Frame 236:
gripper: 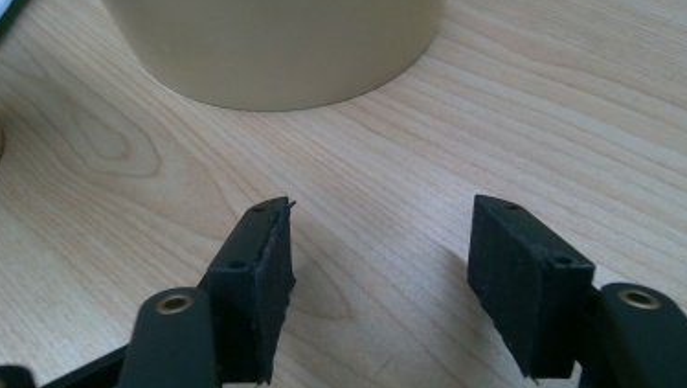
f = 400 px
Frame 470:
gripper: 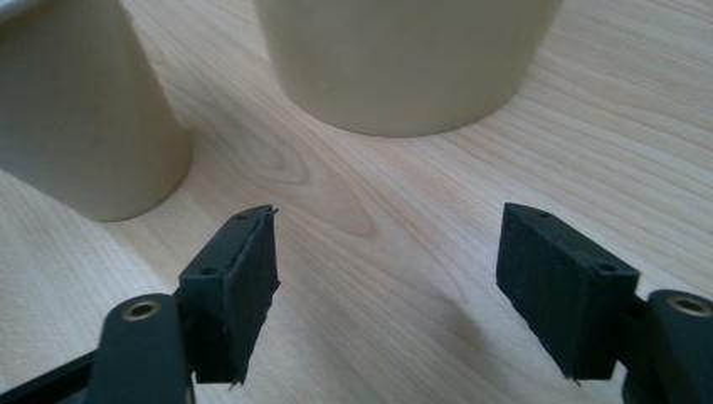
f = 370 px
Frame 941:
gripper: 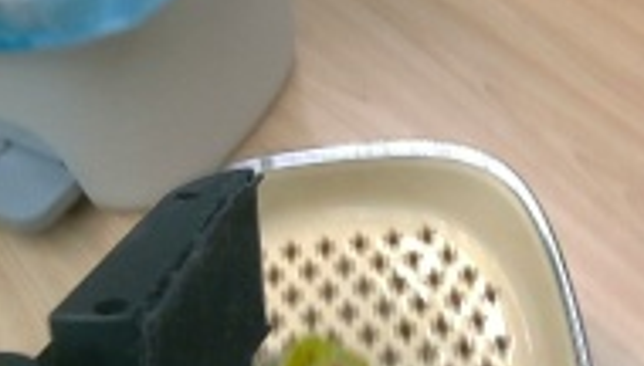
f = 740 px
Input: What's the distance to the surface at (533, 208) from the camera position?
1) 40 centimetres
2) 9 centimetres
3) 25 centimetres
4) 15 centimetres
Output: 3
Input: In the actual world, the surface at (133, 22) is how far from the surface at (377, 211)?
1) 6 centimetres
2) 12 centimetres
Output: 2
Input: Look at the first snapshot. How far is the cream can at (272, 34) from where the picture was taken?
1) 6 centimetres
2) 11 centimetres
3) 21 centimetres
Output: 2
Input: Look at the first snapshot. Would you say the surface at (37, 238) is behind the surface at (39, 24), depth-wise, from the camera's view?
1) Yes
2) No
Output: 2
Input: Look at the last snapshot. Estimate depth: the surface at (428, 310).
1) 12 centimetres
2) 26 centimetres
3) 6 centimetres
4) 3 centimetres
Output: 2
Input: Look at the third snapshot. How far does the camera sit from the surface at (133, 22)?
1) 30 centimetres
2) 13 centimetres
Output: 1
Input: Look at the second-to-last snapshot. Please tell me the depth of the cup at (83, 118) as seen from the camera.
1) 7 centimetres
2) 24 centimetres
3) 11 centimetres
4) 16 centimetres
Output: 3
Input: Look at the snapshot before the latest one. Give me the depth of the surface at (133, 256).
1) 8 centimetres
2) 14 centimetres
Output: 2
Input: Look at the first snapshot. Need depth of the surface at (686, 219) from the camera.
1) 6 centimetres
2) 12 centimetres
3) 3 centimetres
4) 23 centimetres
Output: 2
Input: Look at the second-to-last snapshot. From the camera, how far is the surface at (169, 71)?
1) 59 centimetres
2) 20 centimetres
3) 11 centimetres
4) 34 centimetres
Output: 2
